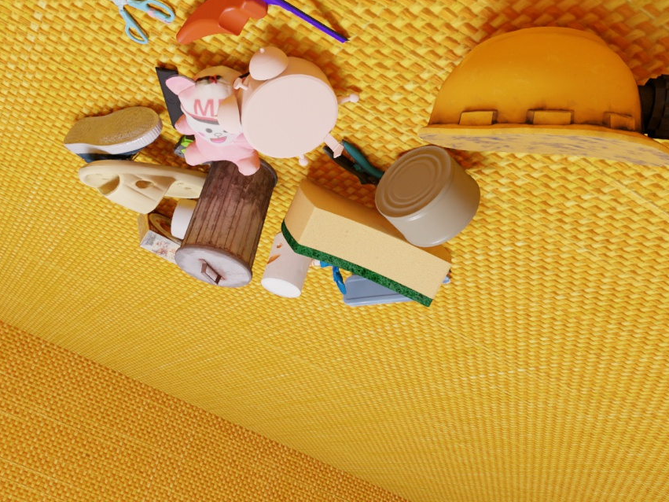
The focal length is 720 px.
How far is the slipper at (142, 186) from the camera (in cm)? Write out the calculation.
Edges: (78, 176), (200, 194)
Physical size across the line of sight ≈ 21.4 cm
Size in the image = √((200 − 78)² + (194 − 176)²) = 123 px
Depth = focal length × physical size / size in the image = 720 × 21.4 / 123 = 125.3 cm
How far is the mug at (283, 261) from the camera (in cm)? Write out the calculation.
Edges: (282, 234), (263, 287)
Physical size across the line of sight ≈ 11.0 cm
Size in the image = √((282 − 263)² + (287 − 234)²) = 56 px
Depth = focal length × physical size / size in the image = 720 × 11.0 / 56 = 141.4 cm
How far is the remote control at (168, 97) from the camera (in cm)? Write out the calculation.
Edges: (156, 66), (174, 127)
Physical size across the line of sight ≈ 9.8 cm
Size in the image = √((174 − 156)² + (127 − 66)²) = 64 px
Depth = focal length × physical size / size in the image = 720 × 9.8 / 64 = 110.3 cm
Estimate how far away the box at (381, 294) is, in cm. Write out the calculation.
Edges: (343, 298), (412, 299)
Physical size across the line of sight ≈ 13.5 cm
Size in the image = √((412 − 343)² + (299 − 298)²) = 69 px
Depth = focal length × physical size / size in the image = 720 × 13.5 / 69 = 140.9 cm
